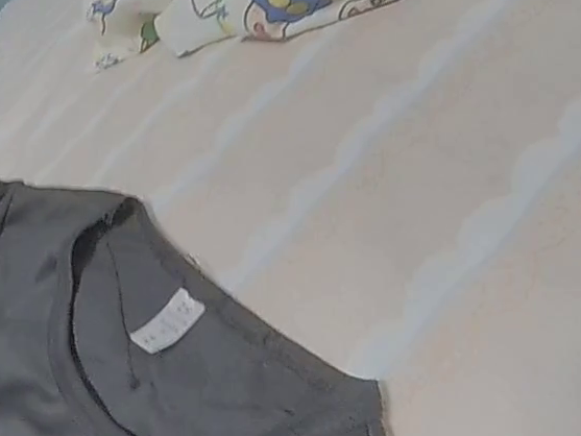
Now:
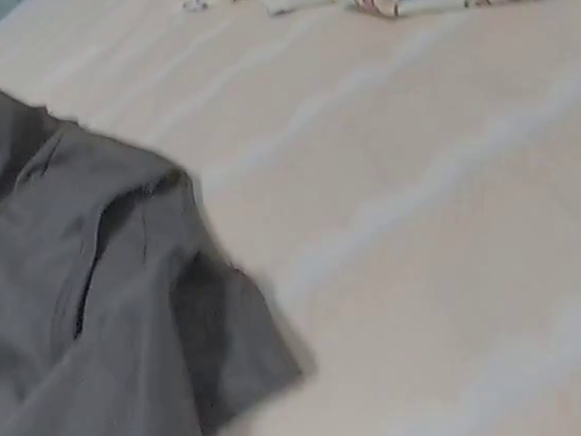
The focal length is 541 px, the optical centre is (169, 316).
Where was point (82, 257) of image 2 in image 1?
[62, 289]
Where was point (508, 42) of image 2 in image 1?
[380, 39]
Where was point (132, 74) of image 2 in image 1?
[64, 132]
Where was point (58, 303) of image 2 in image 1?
[48, 333]
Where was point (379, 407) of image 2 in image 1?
[341, 334]
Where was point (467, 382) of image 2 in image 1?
[404, 296]
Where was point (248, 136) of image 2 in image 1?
[183, 160]
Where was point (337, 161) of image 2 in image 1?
[262, 163]
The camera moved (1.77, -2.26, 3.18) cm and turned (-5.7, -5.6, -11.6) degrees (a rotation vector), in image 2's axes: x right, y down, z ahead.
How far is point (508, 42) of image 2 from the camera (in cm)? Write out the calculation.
In image 1: (380, 39)
Lens distortion: too large to triangulate
Estimated depth ≈ 18.2 cm
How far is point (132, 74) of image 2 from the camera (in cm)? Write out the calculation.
In image 1: (64, 132)
Lens distortion: too large to triangulate
Estimated depth ≈ 37.8 cm
